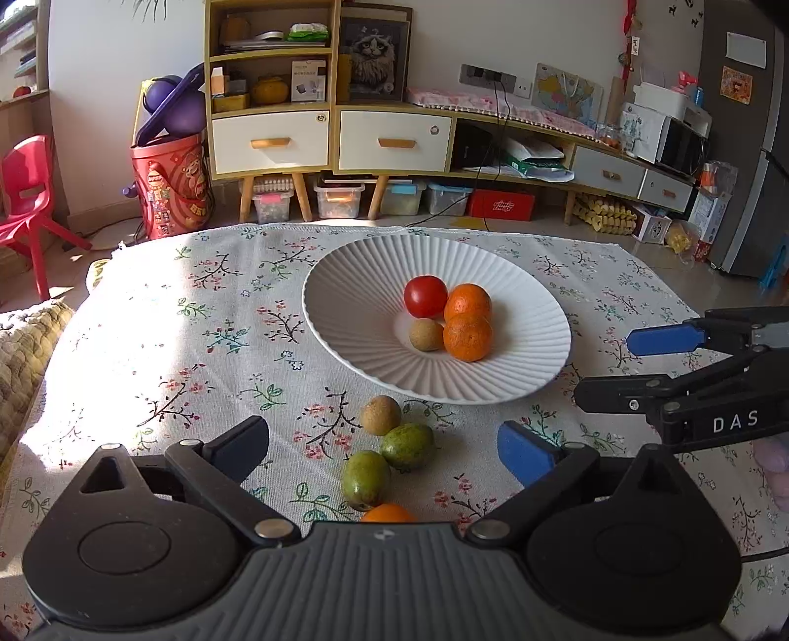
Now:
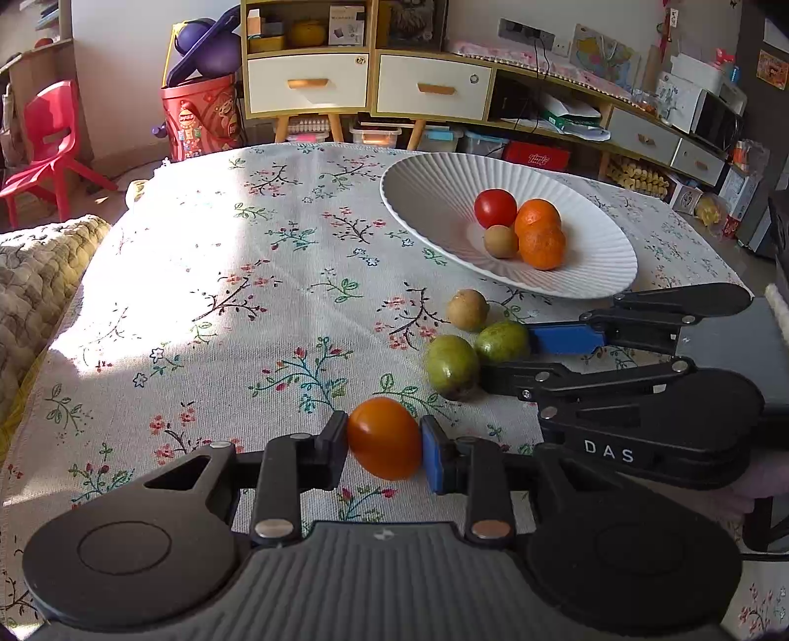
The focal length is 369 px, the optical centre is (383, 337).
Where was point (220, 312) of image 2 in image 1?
[160, 418]
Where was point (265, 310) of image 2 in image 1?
[198, 418]
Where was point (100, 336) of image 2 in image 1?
[61, 435]
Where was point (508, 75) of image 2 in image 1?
[469, 122]
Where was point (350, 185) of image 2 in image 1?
[288, 274]
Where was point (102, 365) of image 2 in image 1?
[64, 463]
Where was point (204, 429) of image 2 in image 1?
hidden
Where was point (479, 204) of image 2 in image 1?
[408, 293]
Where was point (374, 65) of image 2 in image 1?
[334, 122]
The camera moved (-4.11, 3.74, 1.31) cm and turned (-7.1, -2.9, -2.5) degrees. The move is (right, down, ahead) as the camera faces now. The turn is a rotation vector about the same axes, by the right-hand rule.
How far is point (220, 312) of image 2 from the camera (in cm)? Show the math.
Same point in image 1: (160, 418)
Lens distortion: too large to triangulate
Depth by eye ~ 21.2 cm
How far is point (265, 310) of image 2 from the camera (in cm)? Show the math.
Same point in image 1: (198, 418)
Lens distortion: too large to triangulate
Depth by eye ~ 21.6 cm
